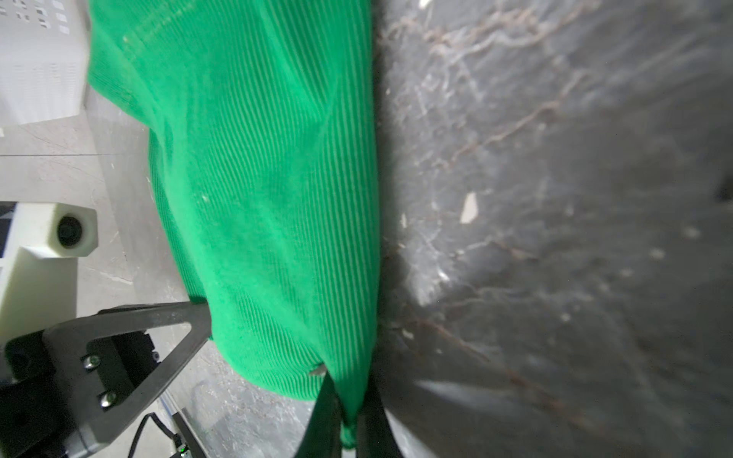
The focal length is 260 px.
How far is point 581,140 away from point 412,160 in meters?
0.03

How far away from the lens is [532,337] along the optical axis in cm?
5.6

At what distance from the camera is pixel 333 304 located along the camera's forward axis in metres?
0.08

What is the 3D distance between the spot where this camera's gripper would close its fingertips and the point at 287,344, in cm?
3.0

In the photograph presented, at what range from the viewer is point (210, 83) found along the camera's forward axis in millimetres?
86

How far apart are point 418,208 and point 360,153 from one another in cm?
2.1

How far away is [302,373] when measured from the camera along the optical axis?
110 mm

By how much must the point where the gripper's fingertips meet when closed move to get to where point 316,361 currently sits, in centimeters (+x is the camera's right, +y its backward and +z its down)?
(-1.4, -0.9, 0.0)

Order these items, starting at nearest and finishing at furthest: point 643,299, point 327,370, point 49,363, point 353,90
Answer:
point 643,299 < point 353,90 < point 327,370 < point 49,363

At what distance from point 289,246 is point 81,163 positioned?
66.9 cm

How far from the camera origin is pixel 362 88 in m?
0.07

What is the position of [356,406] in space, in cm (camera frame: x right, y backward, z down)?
(0.1, -7.7, 5.0)

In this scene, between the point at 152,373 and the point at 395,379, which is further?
the point at 152,373

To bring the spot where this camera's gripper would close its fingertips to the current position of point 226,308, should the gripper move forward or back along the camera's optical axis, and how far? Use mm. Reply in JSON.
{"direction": "forward", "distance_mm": 32}

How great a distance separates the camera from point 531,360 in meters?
0.06

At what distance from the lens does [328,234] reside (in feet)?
0.25

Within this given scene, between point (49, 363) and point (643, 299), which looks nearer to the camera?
point (643, 299)

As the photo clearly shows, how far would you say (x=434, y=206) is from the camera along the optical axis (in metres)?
0.07

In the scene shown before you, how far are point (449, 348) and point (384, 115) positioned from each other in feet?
0.20

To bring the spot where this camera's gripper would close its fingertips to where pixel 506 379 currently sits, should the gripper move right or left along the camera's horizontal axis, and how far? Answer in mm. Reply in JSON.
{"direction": "right", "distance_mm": 38}

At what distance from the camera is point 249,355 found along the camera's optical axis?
12.8 cm

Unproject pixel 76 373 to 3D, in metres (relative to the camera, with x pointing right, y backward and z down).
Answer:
(-0.140, -0.130, 0.069)

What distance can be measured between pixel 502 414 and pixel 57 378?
19.4 cm

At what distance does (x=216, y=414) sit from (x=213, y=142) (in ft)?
0.93

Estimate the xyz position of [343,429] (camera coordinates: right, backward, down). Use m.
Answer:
(-0.003, -0.078, 0.057)

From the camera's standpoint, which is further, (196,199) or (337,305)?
(196,199)

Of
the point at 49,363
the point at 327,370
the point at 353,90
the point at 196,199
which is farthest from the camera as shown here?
the point at 49,363
